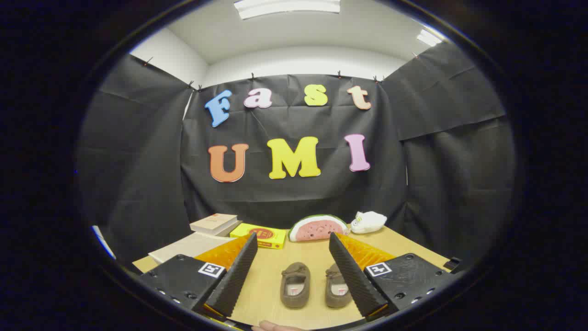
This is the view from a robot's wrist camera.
Depth to the table at (404, 246), please. A rough figure will do.
427 millimetres
What is the distance between the point at (322, 96) and the table at (404, 246), measured point to point? A rough figure will do.
1283 millimetres
Give me the direct distance from the point at (403, 99) to the point at (330, 230). A rough figure will do.
1259 millimetres
Please determine how far apart the point at (186, 118) and the point at (387, 208) are. A rough figure will do.
1921 millimetres
Distance of the point at (330, 230) from camera < 370 millimetres?
Nope
Quick one: depth of the point at (195, 179)? A rough figure will do.
937 millimetres
